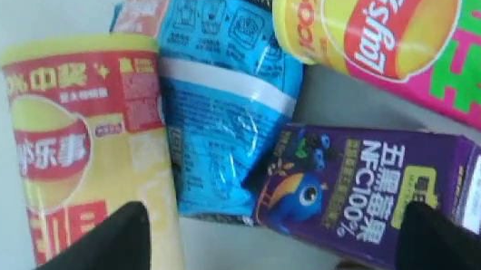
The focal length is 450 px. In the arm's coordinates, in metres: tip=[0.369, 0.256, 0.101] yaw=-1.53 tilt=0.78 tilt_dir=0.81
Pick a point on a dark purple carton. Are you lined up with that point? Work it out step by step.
Dark purple carton: at (377, 188)
Where the gripper would land if lowered straight down: (348, 224)
Gap right in the image ≈ 0.011 m
Gap up in the image ≈ 0.013 m
Image right, in the arm's axes = (cos(yaw), sin(yaw)) = (cos(-1.53), sin(-1.53)) = (0.041, -0.999)
Image up, in the arm's axes = (-sin(yaw), cos(yaw)) = (0.999, 0.041)
Move = gap right × image right + gap up × image up = 0.011 × (0.041, -0.999) + 0.013 × (0.999, 0.041) = (0.013, -0.010) m
Target = tip + move = (0.369, 0.256) + (0.013, -0.010) = (0.382, 0.246) m
Distance to move = √(0.013² + (-0.010)²) = 0.016 m
Lined up (within 0.02 m)? 0.016 < 0.02, so yes
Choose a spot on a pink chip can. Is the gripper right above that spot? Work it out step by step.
Pink chip can: at (459, 34)
Where the gripper would land if lowered straight down: (348, 224)
Gap right in the image ≈ 0.042 m
Gap up in the image ≈ 0.059 m
Image right, in the arm's axes = (cos(yaw), sin(yaw)) = (cos(-1.53), sin(-1.53)) = (0.041, -0.999)
Image up, in the arm's axes = (-sin(yaw), cos(yaw)) = (0.999, 0.041)
Move = gap right × image right + gap up × image up = 0.042 × (0.041, -0.999) + 0.059 × (0.999, 0.041) = (0.061, -0.040) m
Target = tip + move = (0.369, 0.256) + (0.061, -0.040) = (0.430, 0.216) m
Distance to move = √(0.061² + (-0.040)²) = 0.073 m
Lined up (within 0.02 m)? 0.073 ≥ 0.02, so no
